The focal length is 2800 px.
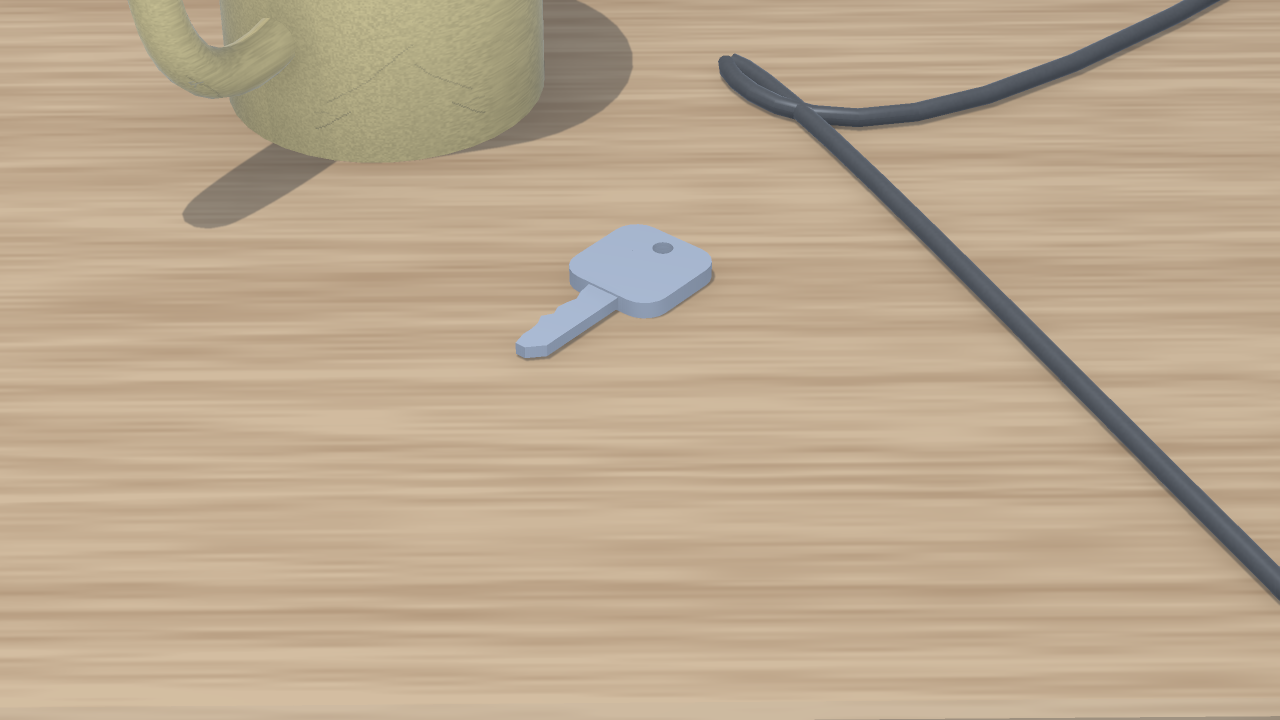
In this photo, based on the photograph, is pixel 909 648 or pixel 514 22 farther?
pixel 514 22

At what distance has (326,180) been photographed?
555 mm

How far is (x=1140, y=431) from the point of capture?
1.579 feet

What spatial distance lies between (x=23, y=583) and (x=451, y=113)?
148 millimetres

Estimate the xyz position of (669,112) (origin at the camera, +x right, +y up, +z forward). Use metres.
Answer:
(0.006, 0.051, 0.577)

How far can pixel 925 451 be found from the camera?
0.483 meters

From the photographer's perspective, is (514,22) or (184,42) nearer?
(184,42)

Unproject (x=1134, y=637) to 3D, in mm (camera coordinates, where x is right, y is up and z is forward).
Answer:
(78, -44, 444)

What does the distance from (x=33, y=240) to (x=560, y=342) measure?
109mm

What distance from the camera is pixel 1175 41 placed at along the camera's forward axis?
601mm

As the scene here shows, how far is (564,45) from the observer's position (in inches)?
23.61

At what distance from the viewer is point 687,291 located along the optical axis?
1.708ft

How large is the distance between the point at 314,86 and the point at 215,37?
59 mm

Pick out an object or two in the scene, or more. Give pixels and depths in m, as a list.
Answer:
- key (621, 283): 0.519 m

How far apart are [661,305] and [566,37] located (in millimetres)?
107

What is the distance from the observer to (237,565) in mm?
458

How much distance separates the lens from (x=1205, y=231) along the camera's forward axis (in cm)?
54.0

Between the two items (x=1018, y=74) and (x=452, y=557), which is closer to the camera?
(x=452, y=557)
